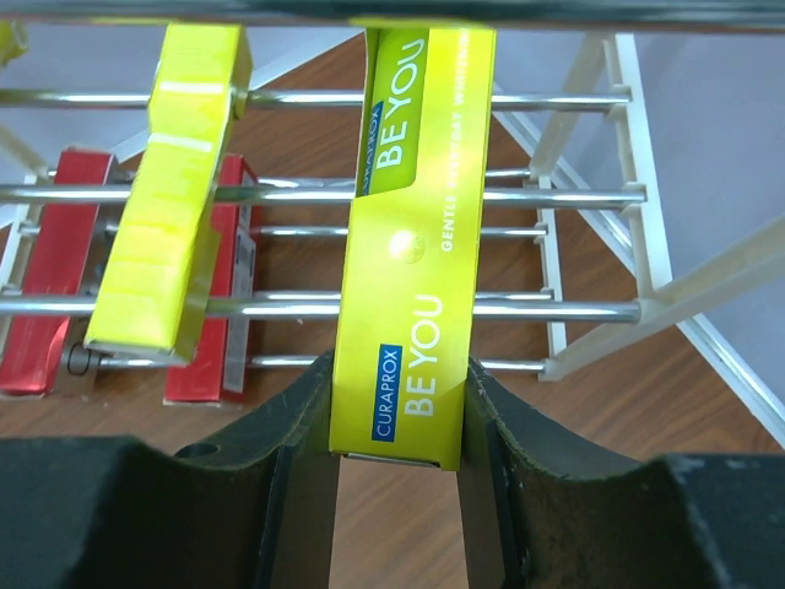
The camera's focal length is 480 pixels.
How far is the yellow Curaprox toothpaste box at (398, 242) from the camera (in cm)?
11.9
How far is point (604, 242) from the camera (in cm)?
43.9
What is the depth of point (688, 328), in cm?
42.9
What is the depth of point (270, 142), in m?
0.466
